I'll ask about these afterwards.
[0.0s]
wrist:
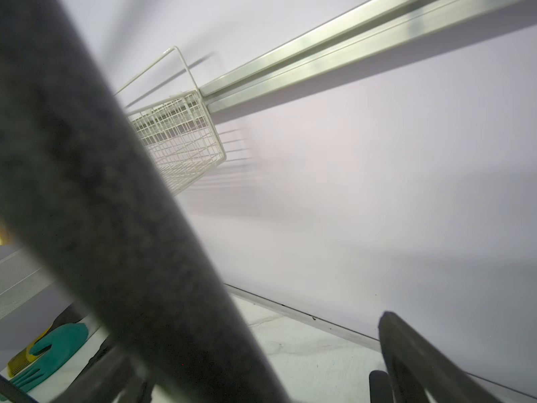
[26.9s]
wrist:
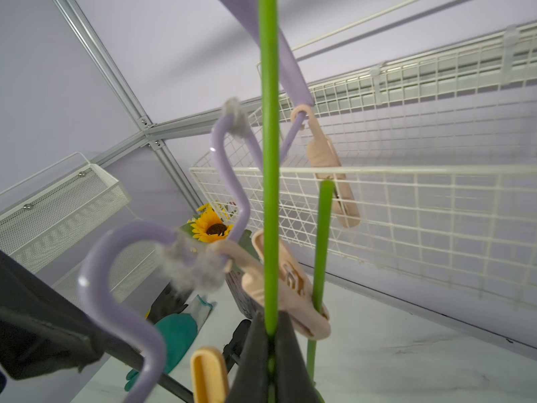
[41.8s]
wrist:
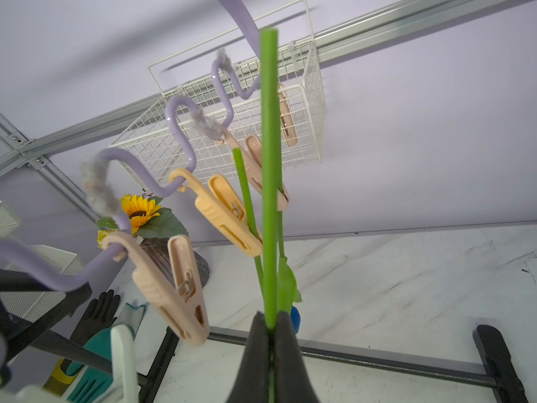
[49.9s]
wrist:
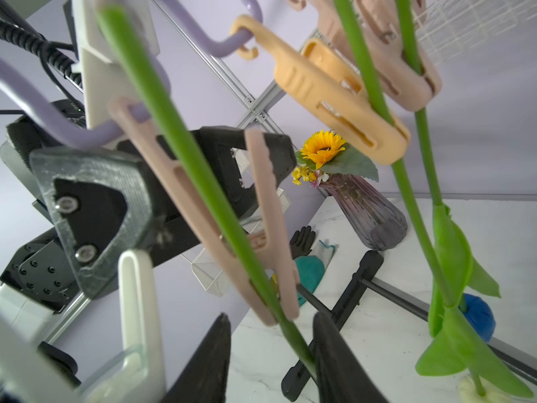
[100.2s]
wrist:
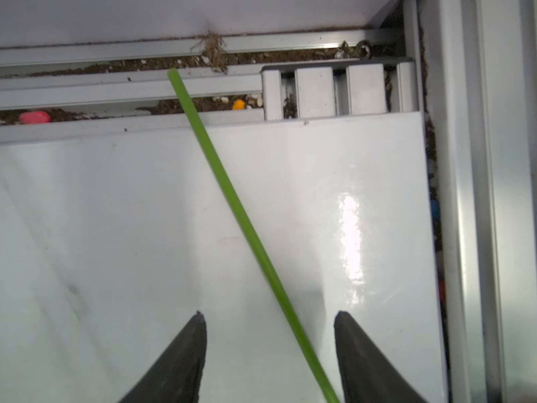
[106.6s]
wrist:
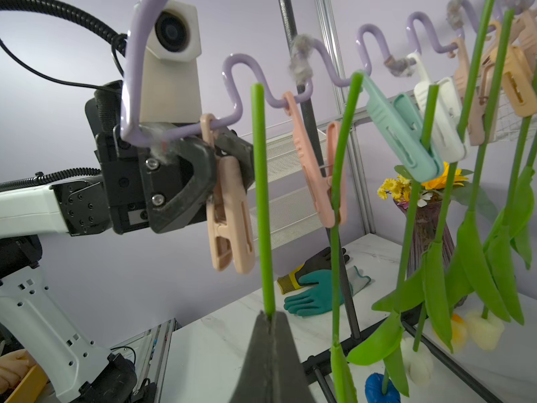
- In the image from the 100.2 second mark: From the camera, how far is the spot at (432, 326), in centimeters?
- 11.4cm
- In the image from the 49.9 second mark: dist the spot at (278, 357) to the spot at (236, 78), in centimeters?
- 72.8cm
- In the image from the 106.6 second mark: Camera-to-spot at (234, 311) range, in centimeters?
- 65.1cm
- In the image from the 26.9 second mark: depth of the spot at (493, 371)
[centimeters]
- 32.0cm
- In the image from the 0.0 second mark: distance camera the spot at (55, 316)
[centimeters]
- 71.4cm
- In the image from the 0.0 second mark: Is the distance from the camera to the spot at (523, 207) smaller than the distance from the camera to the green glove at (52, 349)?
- yes
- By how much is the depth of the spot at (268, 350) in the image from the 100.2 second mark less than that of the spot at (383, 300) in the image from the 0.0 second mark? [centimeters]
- 20.9cm
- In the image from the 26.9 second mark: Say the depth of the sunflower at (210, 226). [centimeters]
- 37.6cm
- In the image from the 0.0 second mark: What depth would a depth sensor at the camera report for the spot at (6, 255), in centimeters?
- 62.7cm
